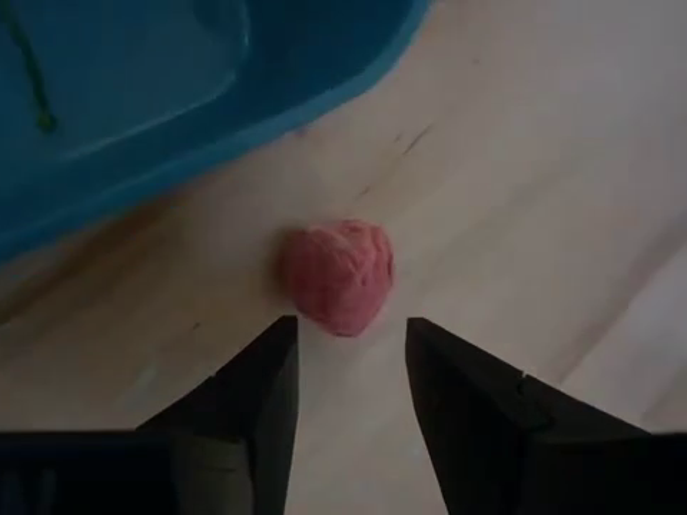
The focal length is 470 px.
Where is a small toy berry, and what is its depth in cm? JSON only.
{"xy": [341, 275], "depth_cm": 11.2}
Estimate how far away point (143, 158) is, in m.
0.100
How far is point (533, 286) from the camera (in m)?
0.164
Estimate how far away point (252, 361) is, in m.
0.081
